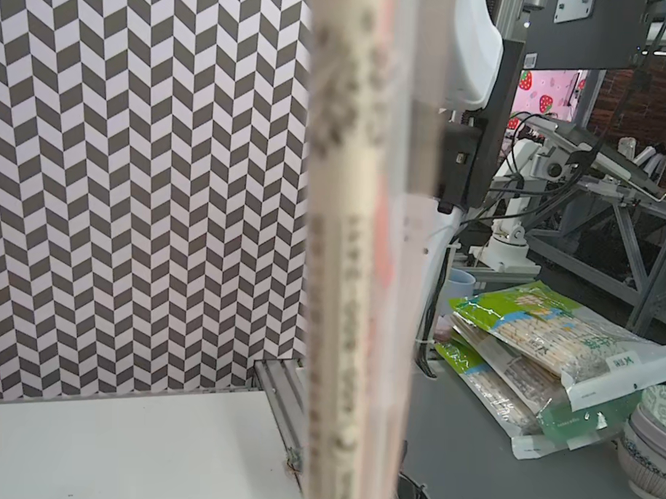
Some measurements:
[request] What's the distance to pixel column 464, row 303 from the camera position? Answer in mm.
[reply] Around 818 millimeters.
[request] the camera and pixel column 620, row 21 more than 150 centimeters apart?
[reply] no
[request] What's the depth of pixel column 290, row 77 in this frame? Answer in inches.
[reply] The depth is 25.5 inches.
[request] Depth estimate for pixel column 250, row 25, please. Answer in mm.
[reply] It's about 611 millimeters away.
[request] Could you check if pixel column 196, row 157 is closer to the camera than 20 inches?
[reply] no
